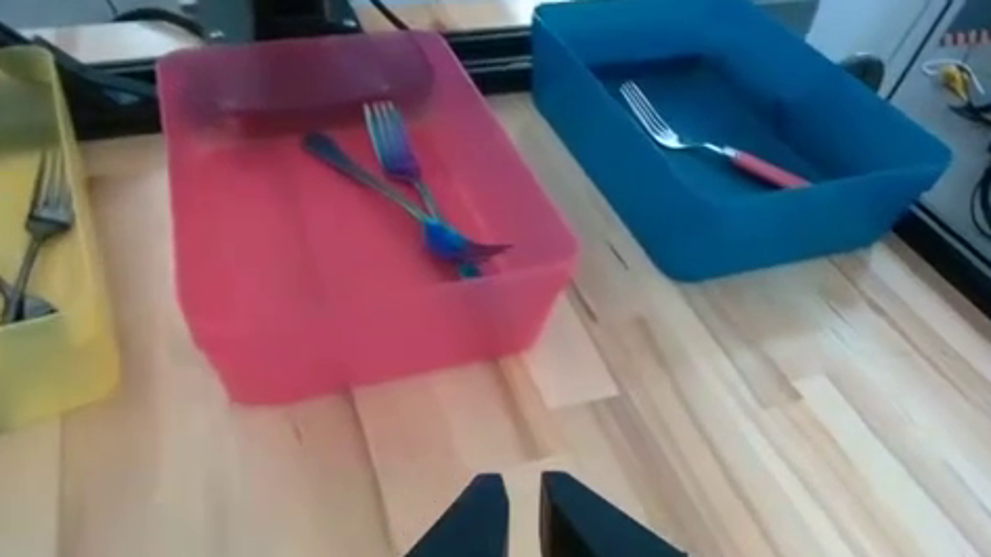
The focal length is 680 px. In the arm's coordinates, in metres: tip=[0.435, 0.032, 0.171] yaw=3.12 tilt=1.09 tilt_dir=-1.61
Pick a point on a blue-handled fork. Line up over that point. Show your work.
Blue-handled fork: pixel (399, 156)
Going straight down, the gripper lands: below the image
Error right in the image ~ -0.050 m
Error up in the image ~ 0.361 m
Image right, in the arm's axes = (cos(yaw), sin(yaw)) = (cos(3.12), sin(3.12)) = (-1.000, 0.022)
Image up, in the arm's axes = (-sin(yaw), cos(yaw)) = (-0.022, -1.000)
Move = error right * image right + error up * image up = -0.050 * (-1.000, 0.022) + 0.361 * (-0.022, -1.000) = (0.042, -0.362) m
Goal = tip + move = (0.435, 0.032) + (0.042, -0.362) = (0.477, -0.330) m
Distance to move = sqrt(0.042**2 + (-0.362)**2) = 0.364 m
Lined up already (within 0.02 m)? 0.364 >= 0.02, so no
